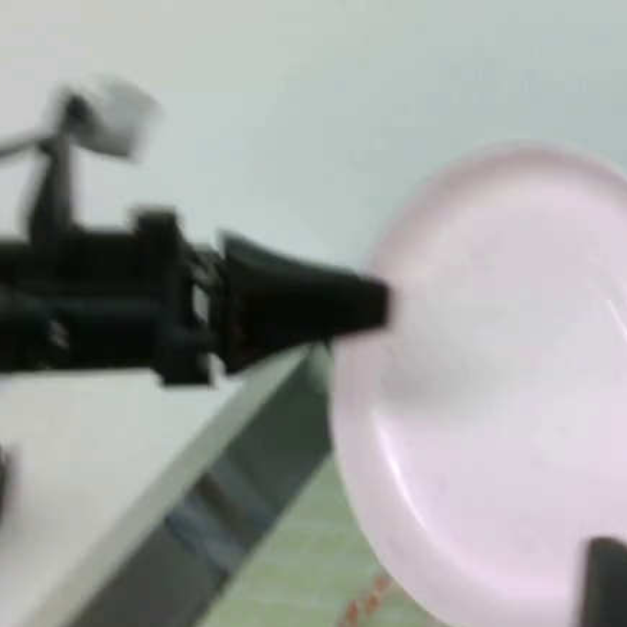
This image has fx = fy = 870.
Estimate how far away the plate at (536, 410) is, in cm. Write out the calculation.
True size ≈ 19.1 cm
Edge pixels: (444, 621), (624, 175)
Size in pixels = √((624 - 444)² + (621 - 175)²) = 481 px
Distance from the camera = focal length × true size / size in pixels = 870 × 19.1 / 481 = 34.5 cm
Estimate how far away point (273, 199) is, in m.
1.001
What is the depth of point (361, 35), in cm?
78.2
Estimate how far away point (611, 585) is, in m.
0.102
